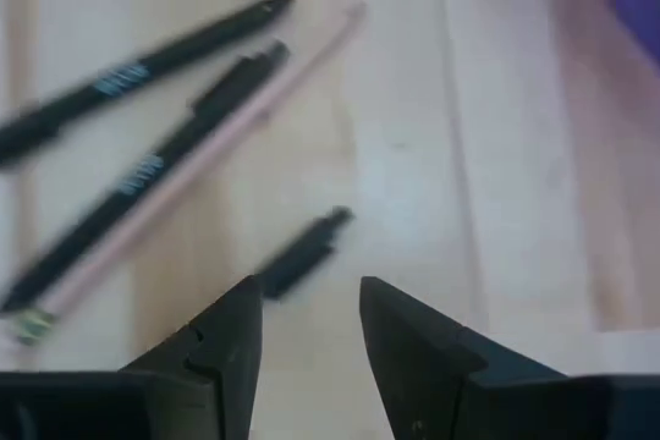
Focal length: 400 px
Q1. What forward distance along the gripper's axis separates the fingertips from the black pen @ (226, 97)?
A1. about 2.4 inches

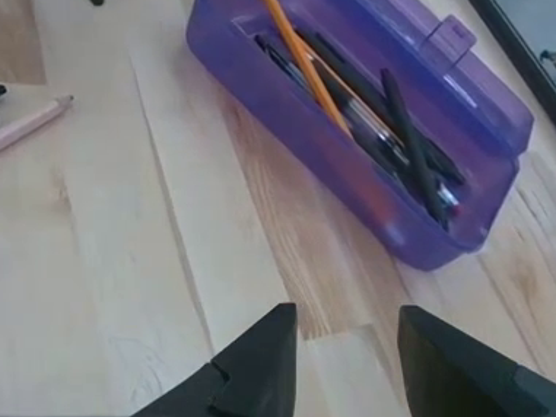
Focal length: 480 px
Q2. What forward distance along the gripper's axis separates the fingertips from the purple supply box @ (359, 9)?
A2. about 11.4 inches

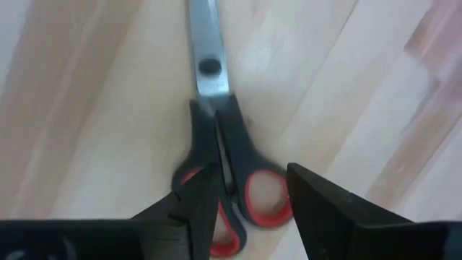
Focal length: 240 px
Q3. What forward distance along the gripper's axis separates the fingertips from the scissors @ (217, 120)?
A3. about 1.0 inches

